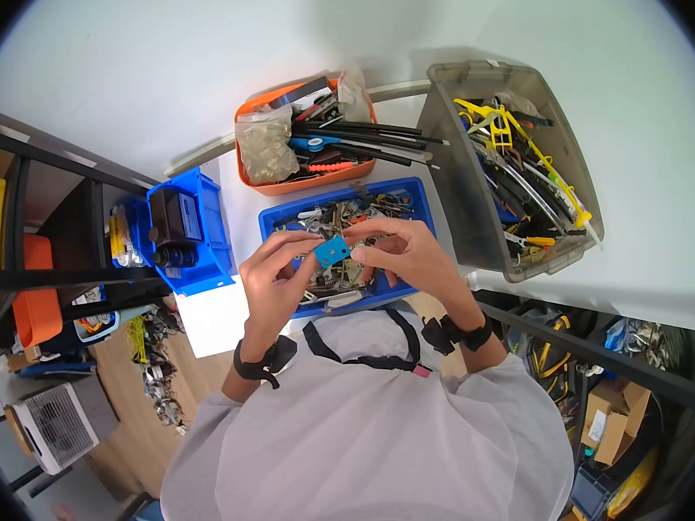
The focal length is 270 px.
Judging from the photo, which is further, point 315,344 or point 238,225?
point 238,225

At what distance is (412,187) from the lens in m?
0.687

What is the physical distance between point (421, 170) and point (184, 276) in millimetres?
789

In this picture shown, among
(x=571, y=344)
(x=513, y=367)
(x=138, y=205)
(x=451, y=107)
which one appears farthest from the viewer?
(x=138, y=205)

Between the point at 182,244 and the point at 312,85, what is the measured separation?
0.553 meters

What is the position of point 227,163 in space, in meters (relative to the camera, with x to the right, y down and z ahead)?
(-0.371, -0.302, 0.733)

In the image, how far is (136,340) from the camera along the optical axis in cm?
137.8

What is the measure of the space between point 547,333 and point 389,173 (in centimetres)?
70.9

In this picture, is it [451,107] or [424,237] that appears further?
[451,107]

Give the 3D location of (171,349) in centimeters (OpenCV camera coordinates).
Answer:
(-121.7, 61.5, 147.8)

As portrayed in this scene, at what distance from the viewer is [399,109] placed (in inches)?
28.54

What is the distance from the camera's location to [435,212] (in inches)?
28.96

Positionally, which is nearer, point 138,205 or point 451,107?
point 451,107

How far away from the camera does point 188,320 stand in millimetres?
703

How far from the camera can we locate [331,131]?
2.020ft

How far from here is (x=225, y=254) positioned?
0.681 metres

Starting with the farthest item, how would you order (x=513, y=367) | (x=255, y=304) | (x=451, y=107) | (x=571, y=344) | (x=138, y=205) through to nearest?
(x=138, y=205), (x=571, y=344), (x=451, y=107), (x=513, y=367), (x=255, y=304)

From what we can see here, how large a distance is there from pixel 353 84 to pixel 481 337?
0.563 m

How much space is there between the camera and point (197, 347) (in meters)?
0.720

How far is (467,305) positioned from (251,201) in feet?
2.167

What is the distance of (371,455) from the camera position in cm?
19.5

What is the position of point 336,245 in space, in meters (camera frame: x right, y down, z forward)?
(-0.012, -0.017, 0.298)

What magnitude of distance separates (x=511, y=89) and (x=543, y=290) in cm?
69.1
